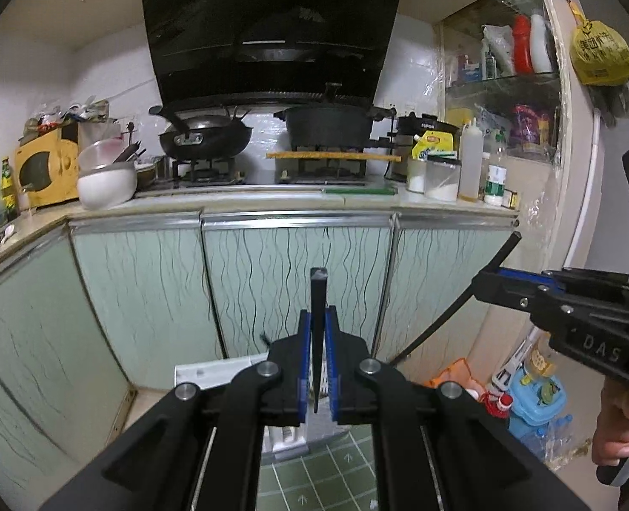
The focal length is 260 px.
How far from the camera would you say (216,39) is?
64.1 cm

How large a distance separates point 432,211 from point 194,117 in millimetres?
699

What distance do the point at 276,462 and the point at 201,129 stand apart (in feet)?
2.58

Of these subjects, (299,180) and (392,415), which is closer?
(392,415)

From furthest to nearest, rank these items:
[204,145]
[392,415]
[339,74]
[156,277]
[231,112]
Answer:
[231,112]
[339,74]
[204,145]
[156,277]
[392,415]

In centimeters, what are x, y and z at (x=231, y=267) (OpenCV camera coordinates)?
(-19.8, 3.0, 60.4)

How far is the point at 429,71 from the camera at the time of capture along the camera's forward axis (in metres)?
0.92

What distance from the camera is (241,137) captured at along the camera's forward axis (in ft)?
2.43

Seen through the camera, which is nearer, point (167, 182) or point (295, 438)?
point (295, 438)

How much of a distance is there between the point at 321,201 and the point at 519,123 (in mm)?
746

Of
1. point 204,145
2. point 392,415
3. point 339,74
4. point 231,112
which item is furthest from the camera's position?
point 231,112

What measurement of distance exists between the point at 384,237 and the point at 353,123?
37.1 cm

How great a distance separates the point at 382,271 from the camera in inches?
25.49

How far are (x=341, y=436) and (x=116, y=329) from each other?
0.74 m

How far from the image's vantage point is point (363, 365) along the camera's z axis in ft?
0.26

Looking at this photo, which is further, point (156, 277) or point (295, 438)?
point (156, 277)

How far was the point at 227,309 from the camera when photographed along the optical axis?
0.65 m

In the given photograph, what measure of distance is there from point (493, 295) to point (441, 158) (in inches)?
23.61

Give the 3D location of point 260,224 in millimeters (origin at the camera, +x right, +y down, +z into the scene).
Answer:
(-119, -68, 570)

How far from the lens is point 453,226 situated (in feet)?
1.99

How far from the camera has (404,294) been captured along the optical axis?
669 mm

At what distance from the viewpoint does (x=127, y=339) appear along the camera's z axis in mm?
661

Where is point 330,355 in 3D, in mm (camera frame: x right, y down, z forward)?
(6, 35, 87)
